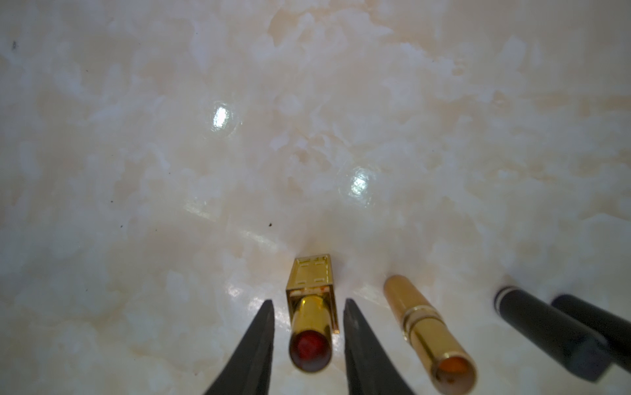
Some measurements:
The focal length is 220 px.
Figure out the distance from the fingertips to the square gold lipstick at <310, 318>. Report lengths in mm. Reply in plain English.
approx 13 millimetres
